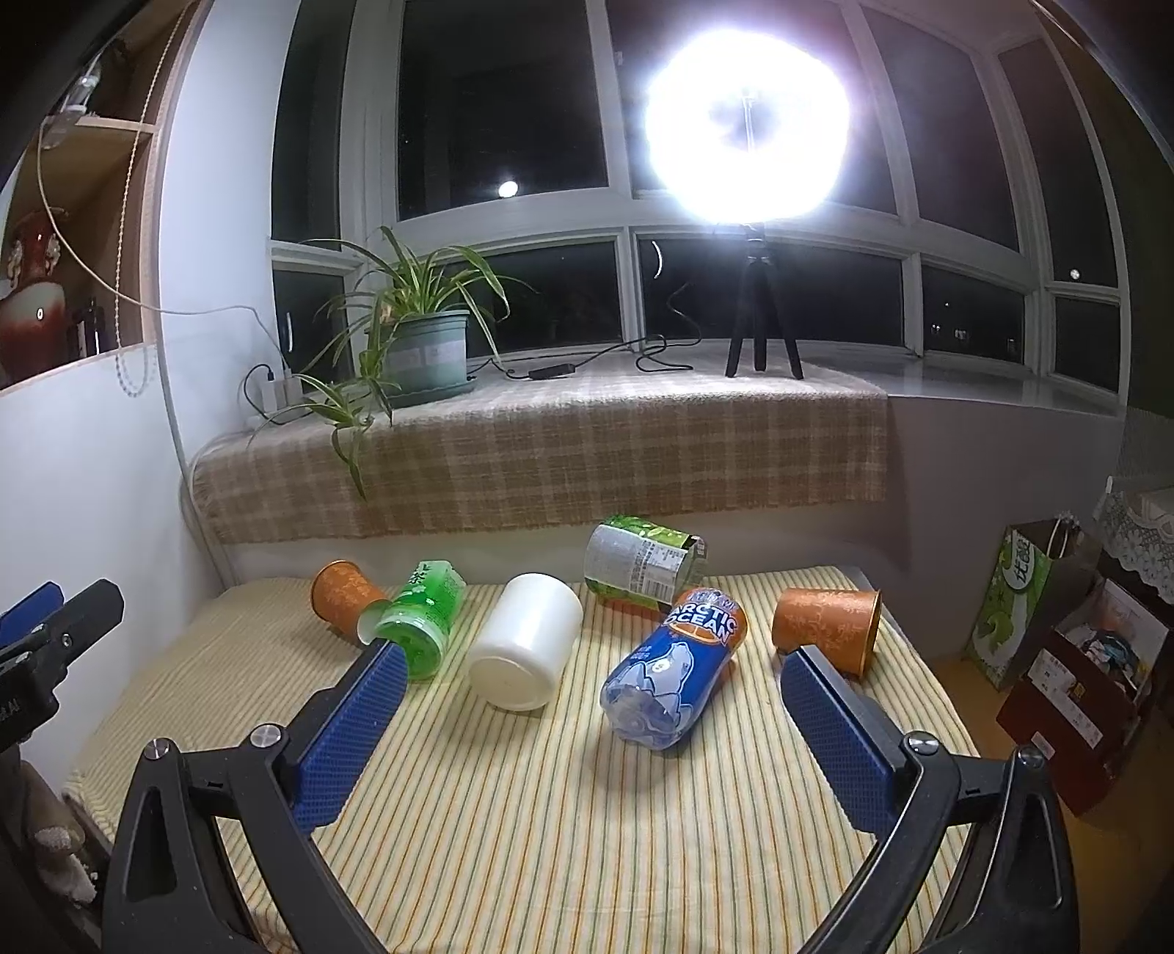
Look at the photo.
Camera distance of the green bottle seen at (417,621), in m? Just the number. 0.342
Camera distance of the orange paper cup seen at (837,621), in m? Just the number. 0.299
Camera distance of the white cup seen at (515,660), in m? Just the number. 0.297
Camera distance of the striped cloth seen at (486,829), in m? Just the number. 0.225
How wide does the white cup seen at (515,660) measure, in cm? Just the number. 6.7
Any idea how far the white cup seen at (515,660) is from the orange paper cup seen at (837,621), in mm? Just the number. 240
